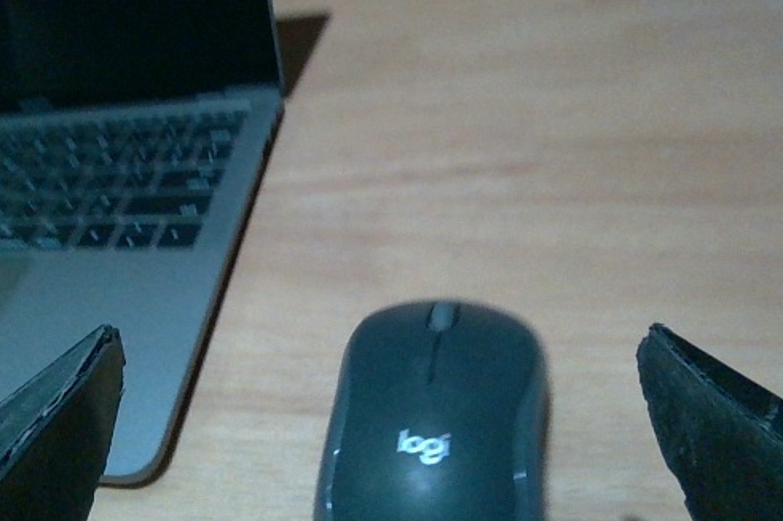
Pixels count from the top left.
Which horizontal and vertical shift centers the end effector on the mouse? Answer in a sentence.
Move 1.8 cm right and 5.5 cm down.
Tell me the along-axis distance from the gripper's tips to the mouse. Answer in a sentence.
The mouse is 2.8 cm ahead.
